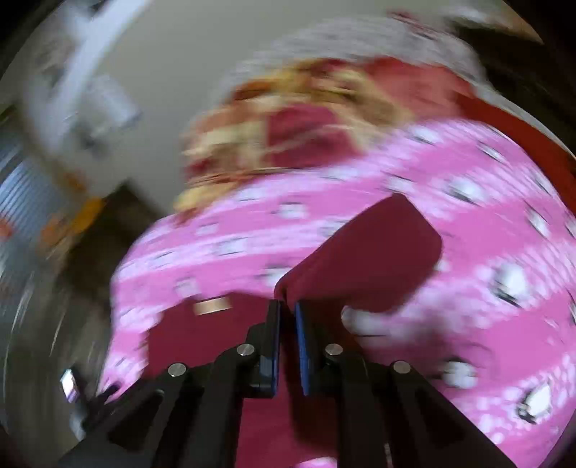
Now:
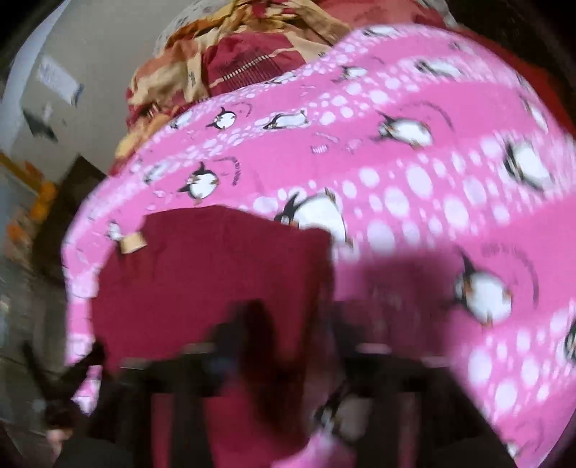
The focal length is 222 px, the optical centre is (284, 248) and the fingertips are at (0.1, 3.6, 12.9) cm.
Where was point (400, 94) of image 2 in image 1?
[431, 220]
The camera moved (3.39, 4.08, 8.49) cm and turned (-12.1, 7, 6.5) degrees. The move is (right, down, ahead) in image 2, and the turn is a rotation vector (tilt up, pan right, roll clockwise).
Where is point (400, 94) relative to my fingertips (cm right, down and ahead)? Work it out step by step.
Match in image 1: (431, 220)
Lens distortion: too large to triangulate
Depth ≈ 15.1 cm
Right of the camera ≈ 11.0 cm
Down from the camera ≈ -14.6 cm
Offset = (right, down, depth) − fingertips = (11.0, -14.6, 15.1) − (0.1, 3.6, 12.9) = (10.9, -18.2, 2.2) cm
If I closed now, would that point be between the fingertips? no
